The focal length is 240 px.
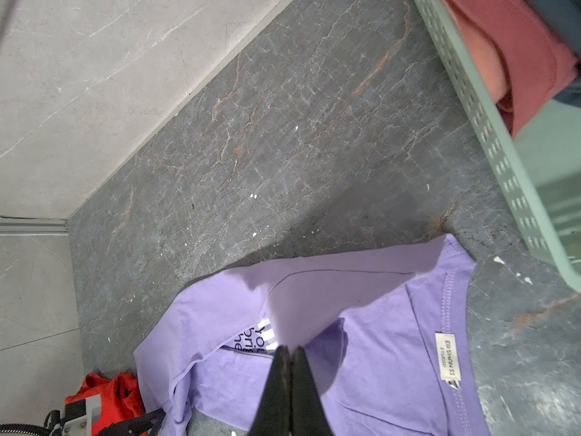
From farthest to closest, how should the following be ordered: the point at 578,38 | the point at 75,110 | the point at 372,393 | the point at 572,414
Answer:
the point at 75,110, the point at 372,393, the point at 572,414, the point at 578,38

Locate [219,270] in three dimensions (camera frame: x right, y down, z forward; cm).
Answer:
(-11.3, 7.8, 38.9)

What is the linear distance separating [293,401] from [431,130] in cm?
26.6

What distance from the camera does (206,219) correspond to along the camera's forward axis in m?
0.408

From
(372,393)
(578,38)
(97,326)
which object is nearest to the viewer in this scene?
(578,38)

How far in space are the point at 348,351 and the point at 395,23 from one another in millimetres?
349

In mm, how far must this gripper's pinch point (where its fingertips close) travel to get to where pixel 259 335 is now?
274

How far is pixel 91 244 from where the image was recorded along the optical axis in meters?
0.610

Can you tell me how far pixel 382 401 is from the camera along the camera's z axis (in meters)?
0.260

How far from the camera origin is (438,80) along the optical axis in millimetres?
248

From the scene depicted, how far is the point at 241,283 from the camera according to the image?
0.354m

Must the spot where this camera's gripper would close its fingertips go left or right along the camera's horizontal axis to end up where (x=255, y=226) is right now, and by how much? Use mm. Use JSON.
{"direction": "left", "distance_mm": 51}

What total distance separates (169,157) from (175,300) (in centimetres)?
24.6

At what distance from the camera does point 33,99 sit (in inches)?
15.13

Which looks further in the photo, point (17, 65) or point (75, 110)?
point (75, 110)

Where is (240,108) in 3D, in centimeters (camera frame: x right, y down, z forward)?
(-7.9, -15.9, 38.1)

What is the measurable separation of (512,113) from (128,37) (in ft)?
1.534

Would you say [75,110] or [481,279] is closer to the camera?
[481,279]

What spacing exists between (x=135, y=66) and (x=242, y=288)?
36.8 centimetres

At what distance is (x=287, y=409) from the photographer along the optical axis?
0.065 m

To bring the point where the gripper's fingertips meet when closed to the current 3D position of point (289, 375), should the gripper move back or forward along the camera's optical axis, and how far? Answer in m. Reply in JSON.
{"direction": "back", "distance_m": 0.018}

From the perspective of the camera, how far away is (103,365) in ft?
1.843

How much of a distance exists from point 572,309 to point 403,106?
22.1 cm

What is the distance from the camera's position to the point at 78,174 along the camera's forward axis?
57.1 centimetres

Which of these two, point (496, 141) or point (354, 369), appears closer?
point (496, 141)

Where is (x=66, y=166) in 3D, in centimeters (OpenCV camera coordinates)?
(-49.2, -10.6, 54.0)

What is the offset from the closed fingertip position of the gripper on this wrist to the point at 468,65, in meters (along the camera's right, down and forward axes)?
(0.122, -0.149, 0.073)
